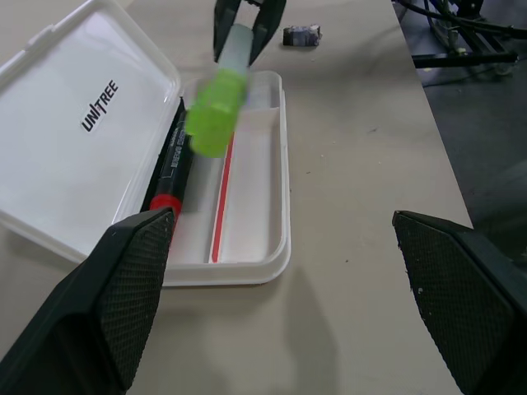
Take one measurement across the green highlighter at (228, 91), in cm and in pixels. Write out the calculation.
True size ≈ 1.8 cm
Endpoints: (207, 85), (245, 97)
Apparent size = √((245 − 207)² + (97 − 85)²) = 40 px
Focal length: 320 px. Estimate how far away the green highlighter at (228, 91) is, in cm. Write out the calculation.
Distance from the camera = focal length × true size / apparent size = 320 × 1.8 / 40 = 14.4 cm
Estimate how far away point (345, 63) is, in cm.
31.7
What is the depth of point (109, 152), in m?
0.202
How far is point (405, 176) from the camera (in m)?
0.210
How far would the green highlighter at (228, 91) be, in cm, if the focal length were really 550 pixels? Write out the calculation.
Distance from the camera = focal length × true size / apparent size = 550 × 1.8 / 40 = 24.8 cm
